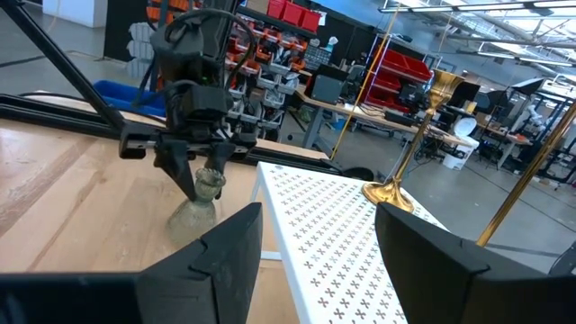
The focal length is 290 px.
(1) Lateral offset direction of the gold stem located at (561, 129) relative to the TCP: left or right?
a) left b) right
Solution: b
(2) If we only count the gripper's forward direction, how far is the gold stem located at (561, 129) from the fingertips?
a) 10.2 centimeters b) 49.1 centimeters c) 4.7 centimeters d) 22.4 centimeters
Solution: a
